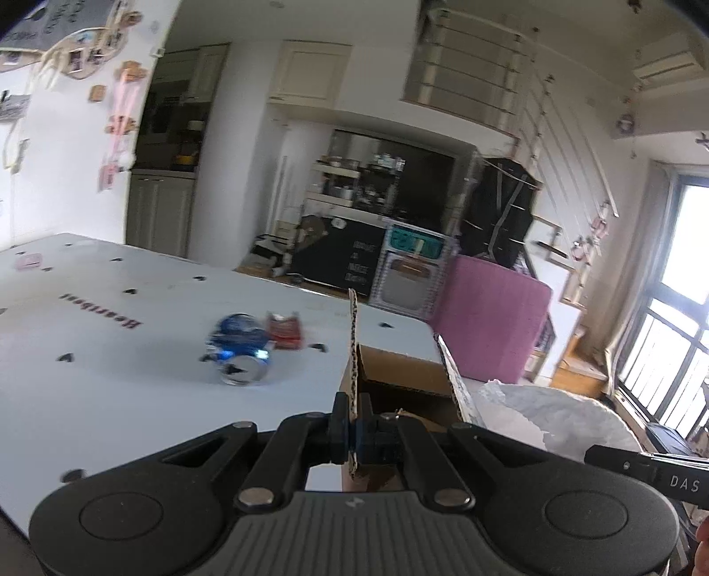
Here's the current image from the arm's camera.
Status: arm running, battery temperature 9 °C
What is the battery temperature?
The battery temperature is 9 °C.
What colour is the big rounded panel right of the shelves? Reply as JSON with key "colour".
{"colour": "pink"}
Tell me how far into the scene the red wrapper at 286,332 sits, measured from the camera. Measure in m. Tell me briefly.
0.51 meters or so.
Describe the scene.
A black gripper is in front of a white table scattered with small dark marks, with a shiny blue object and a red one on it. An open cardboard box is just beyond the gripper. Behind is a bright home interior with shelves, a staircase railing and a large window on the right.
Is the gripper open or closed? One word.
Closed
